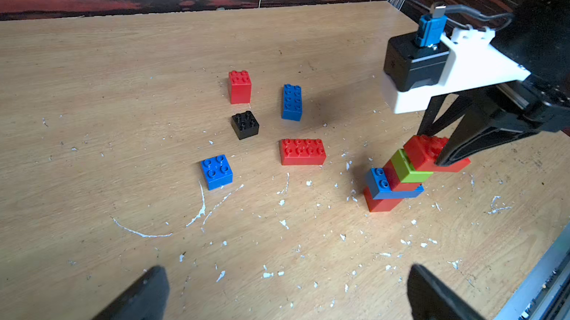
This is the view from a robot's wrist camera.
[request] With the gripper opened to 2.1 cm, will the blue square brick at pixel (217, 172) fit between the fingers?
[reply] no
[request] Tell me how far it is between the blue oblong brick at pixel (291, 102) and the red oblong brick at pixel (302, 151). Measure in cm.
[reply] 9.5 cm
[request] How far would I have to move to get from the black square brick at pixel (246, 125) to the small red brick at pixel (239, 86) in a straight line (cm)?
[reply] 6.3 cm
[request] Please compute the straight-line distance between the top red brick at pixel (423, 151) and the blue square brick at pixel (217, 172). Measure in cm.
[reply] 23.3 cm
